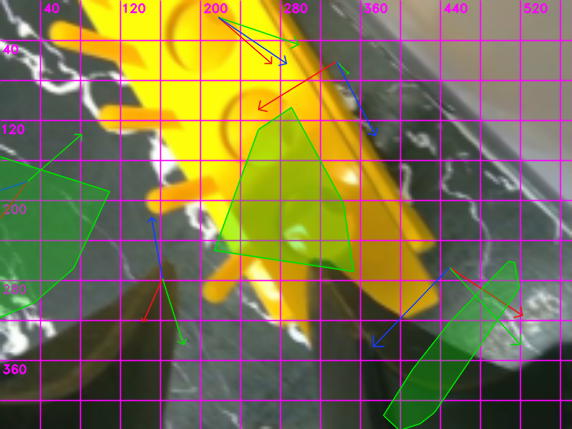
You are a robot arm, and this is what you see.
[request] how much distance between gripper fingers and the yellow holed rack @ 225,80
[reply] My estimate: 2.0 inches.
